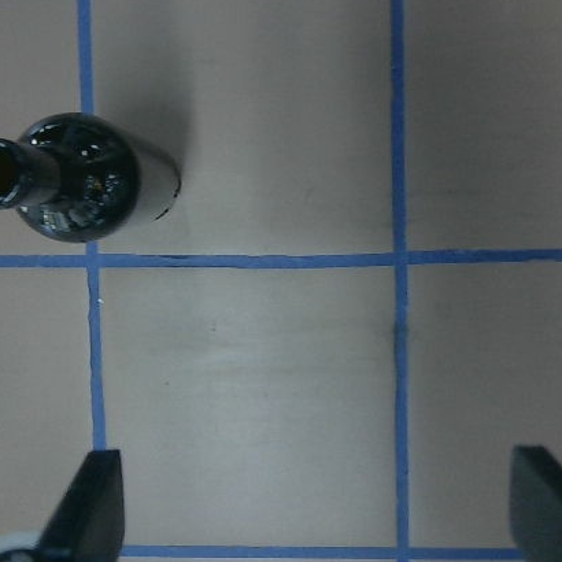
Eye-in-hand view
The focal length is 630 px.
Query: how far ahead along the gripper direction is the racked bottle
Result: around 15.6 centimeters
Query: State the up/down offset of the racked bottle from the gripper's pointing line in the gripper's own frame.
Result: up by 7.0 centimeters
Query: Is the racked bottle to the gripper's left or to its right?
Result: left
